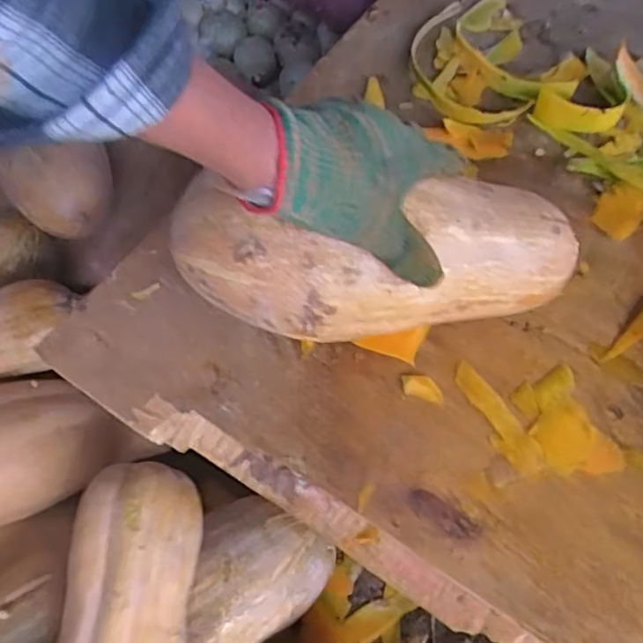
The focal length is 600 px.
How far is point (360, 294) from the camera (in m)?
0.362
